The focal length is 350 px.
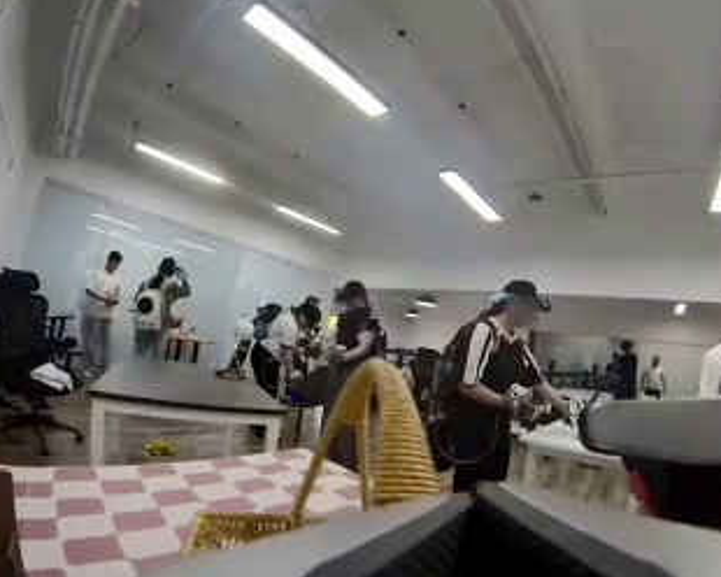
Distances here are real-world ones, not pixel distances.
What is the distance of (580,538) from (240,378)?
226.3 centimetres

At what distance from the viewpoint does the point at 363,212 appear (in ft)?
22.11

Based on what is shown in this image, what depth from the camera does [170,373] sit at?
184.5 cm

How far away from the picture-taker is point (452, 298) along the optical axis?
5518 millimetres

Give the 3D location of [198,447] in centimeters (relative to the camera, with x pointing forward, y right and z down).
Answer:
(252.3, -126.9, 116.1)

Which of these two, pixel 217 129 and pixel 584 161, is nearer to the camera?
pixel 584 161

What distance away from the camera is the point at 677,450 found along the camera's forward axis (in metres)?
0.11

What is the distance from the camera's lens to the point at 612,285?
378.9cm

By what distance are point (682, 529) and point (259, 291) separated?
6.04 m

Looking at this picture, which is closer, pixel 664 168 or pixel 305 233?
pixel 664 168

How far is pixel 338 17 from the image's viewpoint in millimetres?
2607

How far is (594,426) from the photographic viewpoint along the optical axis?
0.448 feet

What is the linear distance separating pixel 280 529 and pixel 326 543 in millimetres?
194

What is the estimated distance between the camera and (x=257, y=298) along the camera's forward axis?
579.9 cm

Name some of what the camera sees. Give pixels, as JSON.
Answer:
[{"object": "basket handle", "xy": [370, 431]}]

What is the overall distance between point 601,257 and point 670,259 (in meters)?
0.94

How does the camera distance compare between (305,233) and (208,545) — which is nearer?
(208,545)

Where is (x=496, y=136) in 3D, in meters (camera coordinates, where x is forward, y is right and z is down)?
(3.566, 1.443, -1.752)
